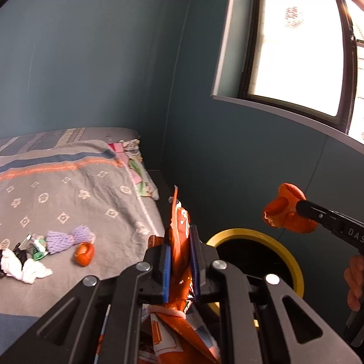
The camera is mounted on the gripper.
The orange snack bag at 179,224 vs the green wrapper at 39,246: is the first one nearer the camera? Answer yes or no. Yes
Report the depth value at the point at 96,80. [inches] 48.2 in
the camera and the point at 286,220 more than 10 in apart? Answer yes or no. No
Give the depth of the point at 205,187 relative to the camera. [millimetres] 962 mm
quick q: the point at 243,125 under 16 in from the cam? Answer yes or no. No
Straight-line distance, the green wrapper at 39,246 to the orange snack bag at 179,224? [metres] 0.413 m
